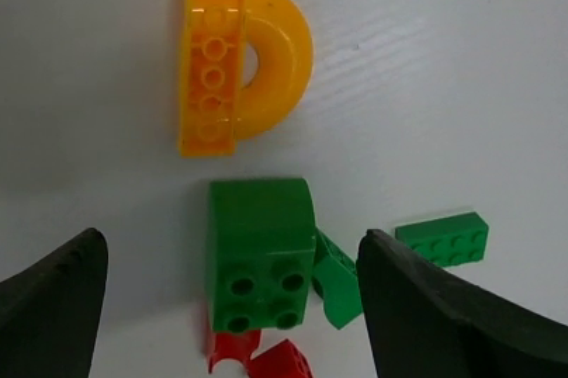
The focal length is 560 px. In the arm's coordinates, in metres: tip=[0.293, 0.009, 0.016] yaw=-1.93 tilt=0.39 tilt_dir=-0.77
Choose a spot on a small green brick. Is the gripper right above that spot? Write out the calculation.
Small green brick: at (262, 231)
Where the gripper would land: (218, 194)
Offset right in the image ≈ 0.012 m
Offset up in the image ≈ -0.008 m
Image right, in the arm's axes = (cos(yaw), sin(yaw)) = (cos(-1.93), sin(-1.93)) = (-0.352, -0.936)
Image up, in the arm's axes = (-sin(yaw), cos(yaw)) = (0.936, -0.352)
Move = offset right · image right + offset up · image up = 0.012 · (-0.352, -0.936) + (-0.008) · (0.936, -0.352) = (-0.012, -0.008) m
Target = tip + move = (0.293, 0.009) + (-0.012, -0.008) = (0.281, 0.001) m
Distance to move = √((-0.012)² + (-0.008)²) = 0.014 m
Lined up (within 0.02 m)? 0.014 < 0.02, so yes
